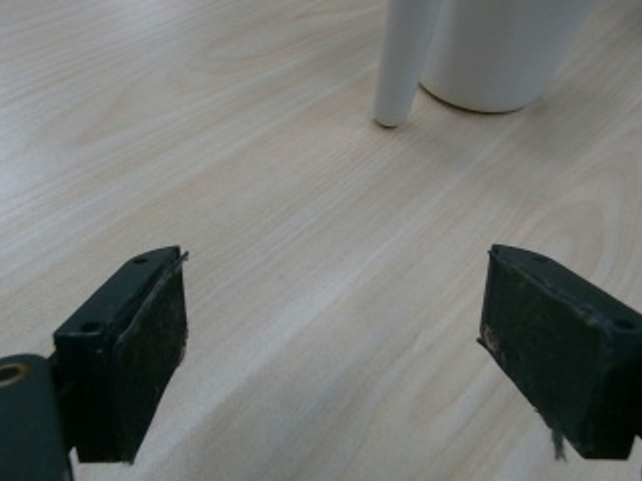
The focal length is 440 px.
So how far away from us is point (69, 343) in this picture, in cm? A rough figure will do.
Roughly 6cm from the viewpoint.
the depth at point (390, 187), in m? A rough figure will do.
Roughly 0.19m from the viewpoint.
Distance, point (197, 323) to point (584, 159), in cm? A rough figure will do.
roughly 19cm
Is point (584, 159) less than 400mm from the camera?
Yes.
